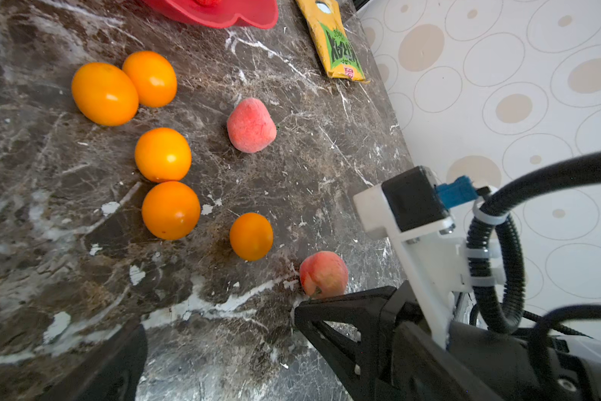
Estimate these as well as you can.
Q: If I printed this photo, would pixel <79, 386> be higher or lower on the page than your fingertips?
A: lower
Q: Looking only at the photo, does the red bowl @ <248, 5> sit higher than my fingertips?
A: yes
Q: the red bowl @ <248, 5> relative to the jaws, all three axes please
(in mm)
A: left 20 mm, up 128 mm, forward 244 mm
